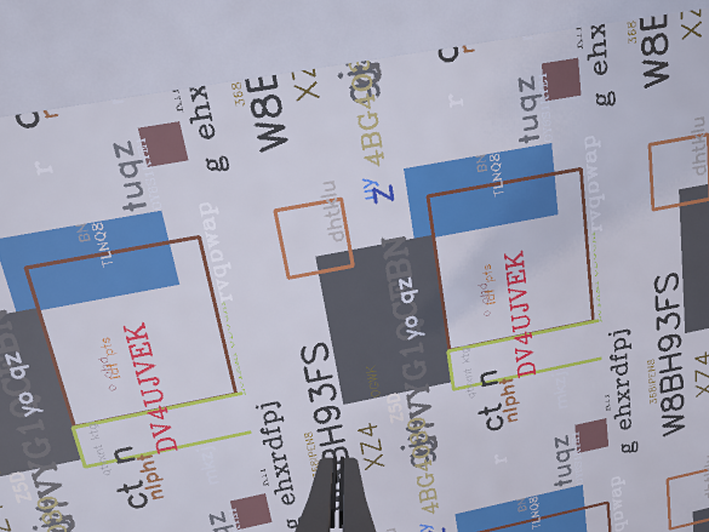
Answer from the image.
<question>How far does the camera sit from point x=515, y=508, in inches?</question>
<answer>5.9 in</answer>
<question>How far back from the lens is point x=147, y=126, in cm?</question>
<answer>11.8 cm</answer>
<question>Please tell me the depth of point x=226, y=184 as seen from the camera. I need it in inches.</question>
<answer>4.8 in</answer>
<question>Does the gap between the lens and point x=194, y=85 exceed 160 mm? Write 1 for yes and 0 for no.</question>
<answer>0</answer>
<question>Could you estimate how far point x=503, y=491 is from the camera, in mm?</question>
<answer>149 mm</answer>
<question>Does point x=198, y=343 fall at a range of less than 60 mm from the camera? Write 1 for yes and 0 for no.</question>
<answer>0</answer>
